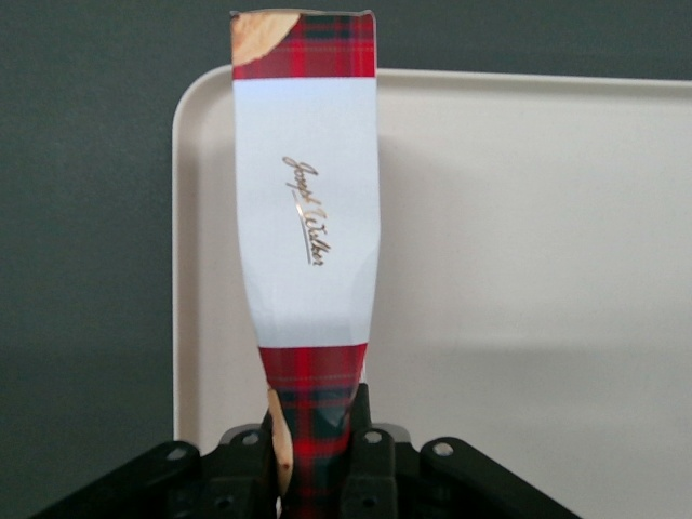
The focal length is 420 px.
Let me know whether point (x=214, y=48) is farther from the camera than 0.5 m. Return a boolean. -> false
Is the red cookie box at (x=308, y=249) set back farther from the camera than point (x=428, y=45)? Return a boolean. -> false
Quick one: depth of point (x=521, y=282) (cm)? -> 22.9 cm
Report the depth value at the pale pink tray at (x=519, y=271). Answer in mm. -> 228 mm
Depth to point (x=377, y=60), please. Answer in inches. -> 8.7 in
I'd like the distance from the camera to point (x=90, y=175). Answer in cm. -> 21.3 cm
